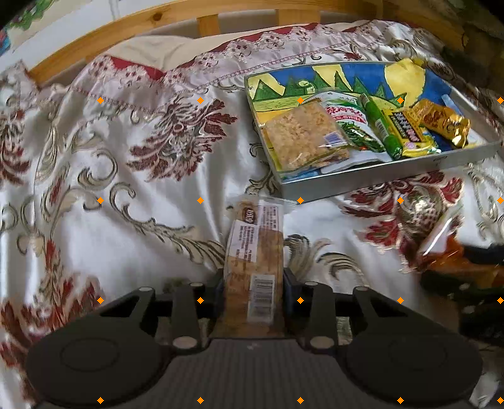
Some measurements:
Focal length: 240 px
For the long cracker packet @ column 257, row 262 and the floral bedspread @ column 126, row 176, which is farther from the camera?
The floral bedspread

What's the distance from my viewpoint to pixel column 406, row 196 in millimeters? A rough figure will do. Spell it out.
One hundred ninety-six millimetres

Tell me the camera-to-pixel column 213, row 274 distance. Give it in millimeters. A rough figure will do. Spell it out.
One hundred seventy-six millimetres

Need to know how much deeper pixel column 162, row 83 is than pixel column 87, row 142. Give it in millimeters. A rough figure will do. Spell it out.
One hundred fifteen millimetres

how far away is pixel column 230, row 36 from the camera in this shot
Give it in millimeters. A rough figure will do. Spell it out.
Three hundred sixty-nine millimetres

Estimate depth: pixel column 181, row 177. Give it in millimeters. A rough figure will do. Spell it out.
Two hundred thirty-nine millimetres

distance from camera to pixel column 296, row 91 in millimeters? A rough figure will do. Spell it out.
Three hundred thirty-four millimetres

